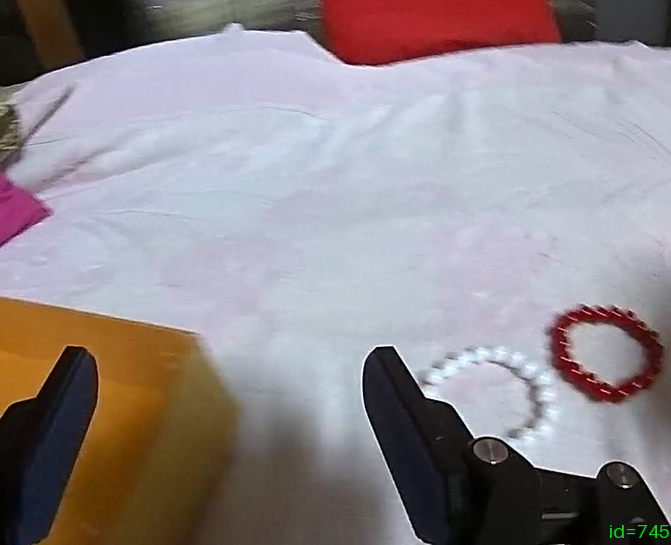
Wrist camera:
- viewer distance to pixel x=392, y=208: 351mm
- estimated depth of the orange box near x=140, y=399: 240mm
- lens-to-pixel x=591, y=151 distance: 368mm
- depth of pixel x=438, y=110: 469mm
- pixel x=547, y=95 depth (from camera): 464mm
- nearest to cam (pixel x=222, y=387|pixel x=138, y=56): Pixel x=222, y=387
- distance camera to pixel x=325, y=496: 201mm
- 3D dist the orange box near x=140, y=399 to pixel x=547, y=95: 472mm
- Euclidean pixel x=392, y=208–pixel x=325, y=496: 212mm
